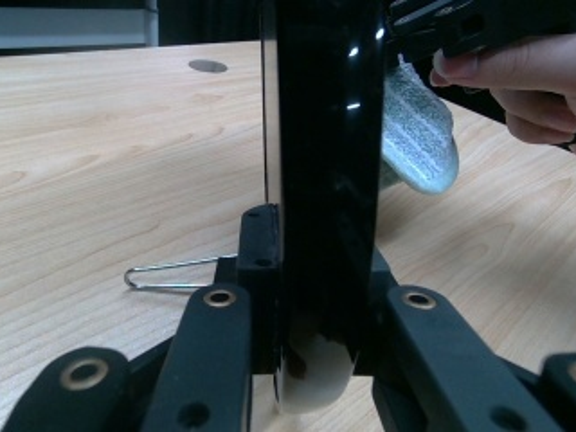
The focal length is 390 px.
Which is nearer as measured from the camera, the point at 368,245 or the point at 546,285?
the point at 368,245

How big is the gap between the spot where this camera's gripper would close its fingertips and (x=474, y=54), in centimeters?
13.5

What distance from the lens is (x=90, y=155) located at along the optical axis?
27.8cm

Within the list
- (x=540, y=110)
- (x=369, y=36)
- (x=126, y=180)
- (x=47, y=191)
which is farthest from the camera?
(x=126, y=180)

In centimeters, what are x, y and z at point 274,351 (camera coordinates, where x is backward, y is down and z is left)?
(-8.3, 2.9, 0.3)

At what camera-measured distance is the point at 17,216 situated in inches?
8.44

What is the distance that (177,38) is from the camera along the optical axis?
6.872 ft

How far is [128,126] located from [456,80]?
0.254 meters

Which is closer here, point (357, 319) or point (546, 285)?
point (357, 319)

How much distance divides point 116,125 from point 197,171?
0.096 metres

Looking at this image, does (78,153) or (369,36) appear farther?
(78,153)

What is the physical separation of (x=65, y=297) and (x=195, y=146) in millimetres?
173

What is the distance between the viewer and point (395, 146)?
0.652 feet

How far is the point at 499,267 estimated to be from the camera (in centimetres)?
27.0

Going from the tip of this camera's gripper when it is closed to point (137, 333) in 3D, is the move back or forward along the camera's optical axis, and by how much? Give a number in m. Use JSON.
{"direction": "forward", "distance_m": 0.060}

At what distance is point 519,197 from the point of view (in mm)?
358

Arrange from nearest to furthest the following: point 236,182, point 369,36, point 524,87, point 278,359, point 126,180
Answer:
point 369,36, point 278,359, point 524,87, point 126,180, point 236,182

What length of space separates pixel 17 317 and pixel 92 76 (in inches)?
12.28

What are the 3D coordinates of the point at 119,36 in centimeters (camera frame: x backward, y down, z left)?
(-168.0, -79.8, 75.1)

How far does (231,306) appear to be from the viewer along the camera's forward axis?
0.233 feet

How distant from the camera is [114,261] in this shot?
0.669 ft

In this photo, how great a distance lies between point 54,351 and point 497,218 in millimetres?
314

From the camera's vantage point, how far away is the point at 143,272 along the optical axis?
0.665ft

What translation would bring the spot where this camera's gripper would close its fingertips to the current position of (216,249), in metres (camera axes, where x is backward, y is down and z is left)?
(-0.114, 0.012, 0.043)

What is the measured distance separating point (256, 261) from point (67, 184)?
21.5 cm

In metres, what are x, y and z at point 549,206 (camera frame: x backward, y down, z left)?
(-0.356, -0.009, -0.226)

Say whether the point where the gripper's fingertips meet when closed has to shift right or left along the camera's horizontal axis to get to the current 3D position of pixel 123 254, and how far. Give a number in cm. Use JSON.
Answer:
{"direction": "left", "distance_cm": 9.2}
